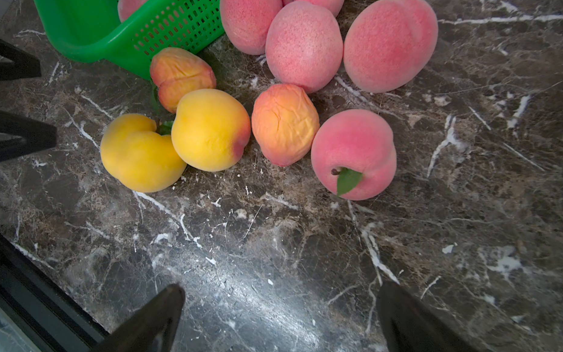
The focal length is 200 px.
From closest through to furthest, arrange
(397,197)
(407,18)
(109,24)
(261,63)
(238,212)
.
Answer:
(407,18)
(397,197)
(238,212)
(261,63)
(109,24)

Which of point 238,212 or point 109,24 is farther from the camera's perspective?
point 109,24

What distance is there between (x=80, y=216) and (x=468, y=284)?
471mm

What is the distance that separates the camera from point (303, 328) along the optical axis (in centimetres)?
20.9

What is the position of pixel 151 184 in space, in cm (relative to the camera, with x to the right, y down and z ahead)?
(-14.2, 0.9, 22.4)

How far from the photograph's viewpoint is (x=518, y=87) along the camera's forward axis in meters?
0.21

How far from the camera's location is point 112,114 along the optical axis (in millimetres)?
312

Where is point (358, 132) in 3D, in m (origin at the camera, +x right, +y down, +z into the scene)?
(0.062, -0.033, 0.165)

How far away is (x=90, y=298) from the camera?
0.26m

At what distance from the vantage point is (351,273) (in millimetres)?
211

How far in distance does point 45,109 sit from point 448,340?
547mm

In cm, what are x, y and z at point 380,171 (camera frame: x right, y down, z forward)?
(8.2, -0.4, 16.8)

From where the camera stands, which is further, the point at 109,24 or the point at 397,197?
the point at 109,24

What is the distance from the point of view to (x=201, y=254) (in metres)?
0.24

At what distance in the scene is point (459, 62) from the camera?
23.2 centimetres

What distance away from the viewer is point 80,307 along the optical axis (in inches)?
10.27

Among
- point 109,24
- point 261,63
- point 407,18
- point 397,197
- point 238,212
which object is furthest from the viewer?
point 109,24

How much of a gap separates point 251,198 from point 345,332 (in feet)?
0.53

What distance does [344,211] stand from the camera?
0.734 feet

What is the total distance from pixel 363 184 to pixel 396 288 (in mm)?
93

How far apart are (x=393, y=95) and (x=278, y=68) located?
0.451 ft

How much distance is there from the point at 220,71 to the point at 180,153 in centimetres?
14.5

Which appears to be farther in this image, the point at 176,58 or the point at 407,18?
the point at 176,58
